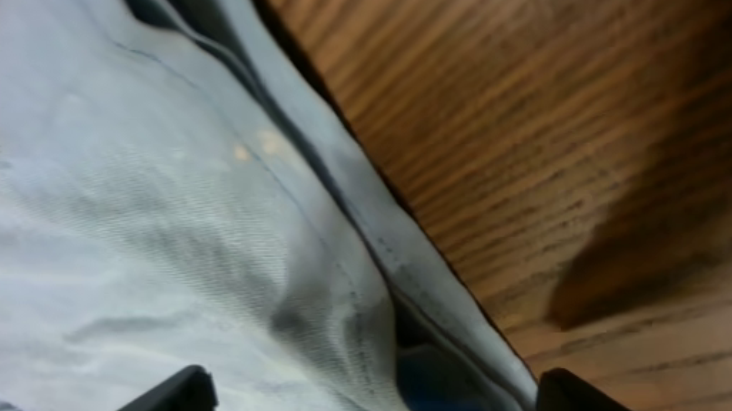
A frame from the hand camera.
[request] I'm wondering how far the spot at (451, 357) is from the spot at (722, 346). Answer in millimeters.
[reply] 57
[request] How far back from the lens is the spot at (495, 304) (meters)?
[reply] 0.104
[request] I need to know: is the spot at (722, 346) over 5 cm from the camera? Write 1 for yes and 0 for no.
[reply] 1
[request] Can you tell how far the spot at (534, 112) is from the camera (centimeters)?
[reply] 7.6
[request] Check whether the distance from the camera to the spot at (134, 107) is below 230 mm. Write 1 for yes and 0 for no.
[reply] 1
